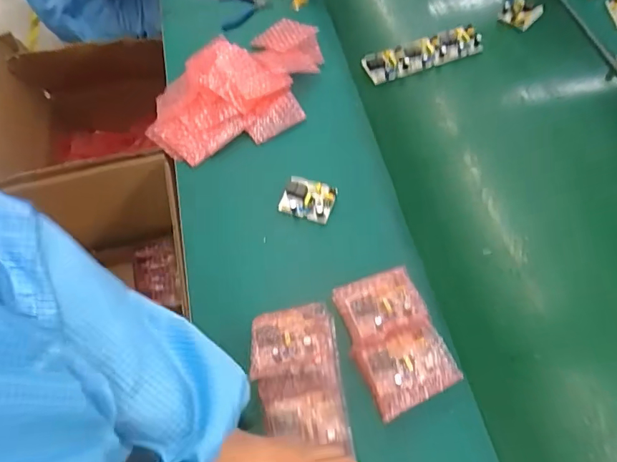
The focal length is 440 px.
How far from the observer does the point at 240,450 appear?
39.8cm

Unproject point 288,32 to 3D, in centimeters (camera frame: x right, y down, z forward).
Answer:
(-4.1, -39.6, 87.6)

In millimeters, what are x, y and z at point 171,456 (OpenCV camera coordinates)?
(-111, 183, 356)

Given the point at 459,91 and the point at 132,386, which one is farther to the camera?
the point at 459,91

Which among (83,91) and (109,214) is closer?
(109,214)

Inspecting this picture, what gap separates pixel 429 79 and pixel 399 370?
58.7cm

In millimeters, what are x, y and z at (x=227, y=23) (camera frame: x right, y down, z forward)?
(-175, -451, 953)

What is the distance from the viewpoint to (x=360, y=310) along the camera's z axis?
1.936 ft

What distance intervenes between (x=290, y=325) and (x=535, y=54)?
0.830 meters

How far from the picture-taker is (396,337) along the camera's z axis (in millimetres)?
565

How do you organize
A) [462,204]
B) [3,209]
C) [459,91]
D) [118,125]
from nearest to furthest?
1. [3,209]
2. [462,204]
3. [459,91]
4. [118,125]

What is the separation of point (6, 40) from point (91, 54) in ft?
0.703

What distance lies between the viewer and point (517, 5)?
928 millimetres

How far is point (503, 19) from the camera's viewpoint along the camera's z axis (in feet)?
3.107

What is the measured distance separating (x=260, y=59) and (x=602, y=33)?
74.3 centimetres

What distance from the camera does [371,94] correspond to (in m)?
0.867

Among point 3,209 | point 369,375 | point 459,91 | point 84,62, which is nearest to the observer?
point 3,209

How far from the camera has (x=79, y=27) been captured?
4.117 feet

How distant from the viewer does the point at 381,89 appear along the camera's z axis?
2.828 feet

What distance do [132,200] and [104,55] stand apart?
2.391ft

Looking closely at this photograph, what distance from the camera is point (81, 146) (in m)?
1.496

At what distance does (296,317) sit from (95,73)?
3.883ft

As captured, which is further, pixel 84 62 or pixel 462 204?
pixel 84 62
